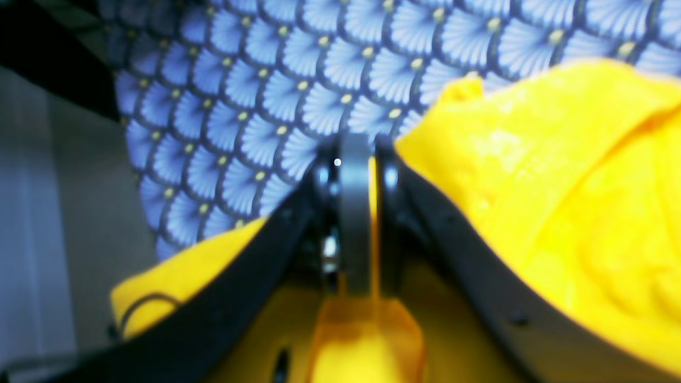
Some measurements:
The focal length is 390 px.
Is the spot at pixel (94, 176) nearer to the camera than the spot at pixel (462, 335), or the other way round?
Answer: spot at pixel (462, 335)
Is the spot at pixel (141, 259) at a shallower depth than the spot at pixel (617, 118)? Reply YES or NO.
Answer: NO
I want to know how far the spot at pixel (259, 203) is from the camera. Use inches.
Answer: 8.2
